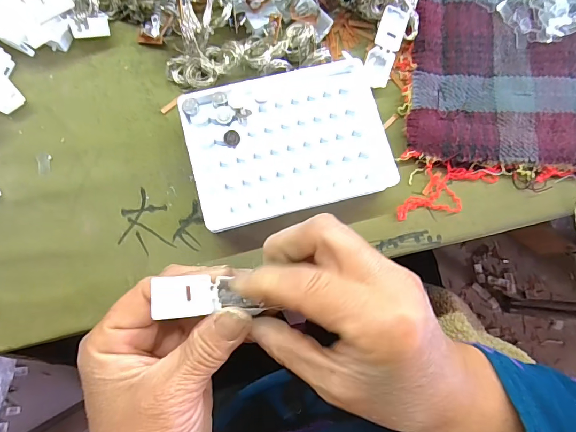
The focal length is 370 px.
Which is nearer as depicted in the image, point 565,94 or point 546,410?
point 546,410

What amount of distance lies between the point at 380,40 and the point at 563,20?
0.146m

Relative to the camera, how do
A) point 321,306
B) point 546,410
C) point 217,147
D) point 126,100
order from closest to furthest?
1. point 321,306
2. point 546,410
3. point 217,147
4. point 126,100

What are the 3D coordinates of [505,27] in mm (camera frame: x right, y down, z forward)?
(167, -145, 287)

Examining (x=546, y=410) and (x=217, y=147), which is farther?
(x=217, y=147)

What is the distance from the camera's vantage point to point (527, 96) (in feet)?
0.907

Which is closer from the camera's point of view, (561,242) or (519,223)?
(519,223)

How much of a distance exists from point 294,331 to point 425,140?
169 millimetres

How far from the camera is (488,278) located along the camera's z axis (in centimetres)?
103.2

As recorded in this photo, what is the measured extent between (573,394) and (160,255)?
268mm

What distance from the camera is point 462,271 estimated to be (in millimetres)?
1033

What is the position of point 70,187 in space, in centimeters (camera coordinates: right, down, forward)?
(-15.2, -2.0, 26.1)

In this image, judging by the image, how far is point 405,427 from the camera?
0.176m

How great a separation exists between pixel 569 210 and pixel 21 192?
39.6cm

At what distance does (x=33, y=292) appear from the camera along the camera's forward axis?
24.9cm

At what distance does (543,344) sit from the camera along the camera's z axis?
100.7 centimetres

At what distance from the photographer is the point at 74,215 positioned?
25.9cm

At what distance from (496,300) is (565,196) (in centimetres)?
86.3

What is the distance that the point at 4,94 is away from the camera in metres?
0.256

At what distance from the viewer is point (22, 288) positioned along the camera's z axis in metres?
0.249

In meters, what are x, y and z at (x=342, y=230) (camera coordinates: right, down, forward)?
(0.025, 0.007, 0.172)

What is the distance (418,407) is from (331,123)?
0.177 m

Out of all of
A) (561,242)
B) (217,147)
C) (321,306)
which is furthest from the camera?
(561,242)
